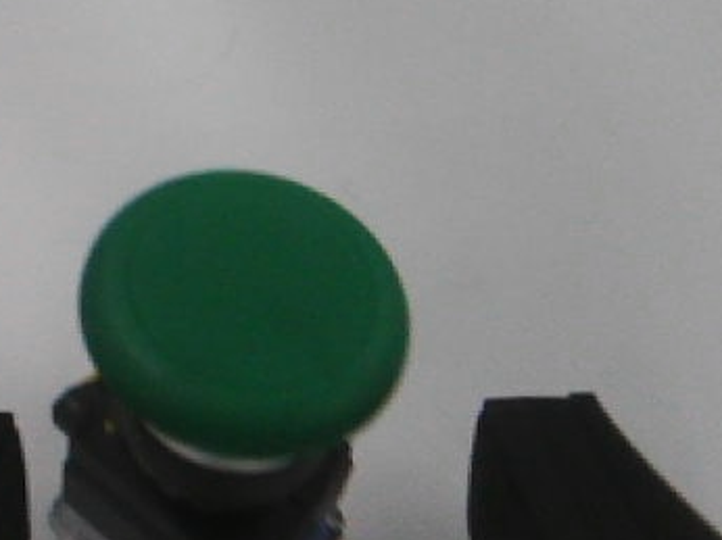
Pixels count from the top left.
Depth reading at the point at (132, 305)? Tell me briefly.

About 9.4 cm from the camera.

Tell me how far into the scene the point at (485, 90) sits, measured from the camera. Tell me briefly.

26.6 cm from the camera.

What's the range from the camera to the point at (616, 292)? Tell me briefly.

22.9 cm.

Distance from the point at (142, 292) to the point at (616, 292)? Tell me briefly.

Looks like 15.3 cm.

am i right that the point at (84, 524) is further from camera than the point at (537, 247)
(yes/no)

No

Tell me the distance between the camera and the point at (65, 280). Tell me briefly.

It's about 20.0 cm away.

i need the depth for the point at (142, 292)
Tell me briefly.

Around 9.5 cm.

